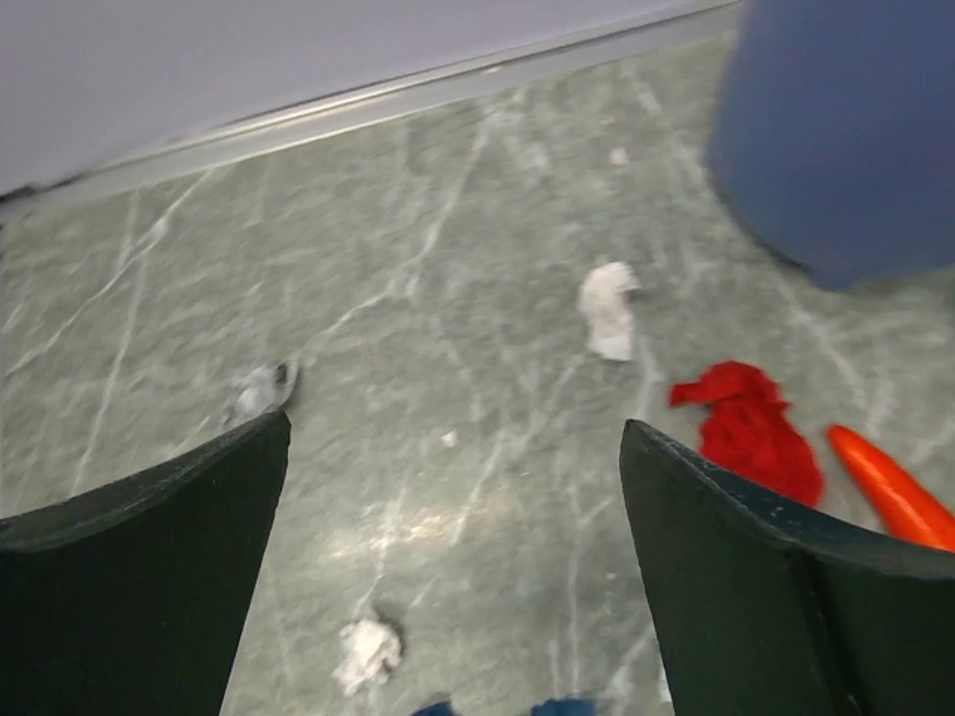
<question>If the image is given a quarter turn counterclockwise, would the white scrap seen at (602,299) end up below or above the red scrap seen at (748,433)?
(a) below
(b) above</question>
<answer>a</answer>
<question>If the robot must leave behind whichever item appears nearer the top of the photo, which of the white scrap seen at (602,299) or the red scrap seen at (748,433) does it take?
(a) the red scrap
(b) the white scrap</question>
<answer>a</answer>
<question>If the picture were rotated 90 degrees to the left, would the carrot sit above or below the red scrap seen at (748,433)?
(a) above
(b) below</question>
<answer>a</answer>
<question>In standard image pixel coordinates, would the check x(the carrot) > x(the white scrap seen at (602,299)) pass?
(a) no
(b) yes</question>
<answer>b</answer>
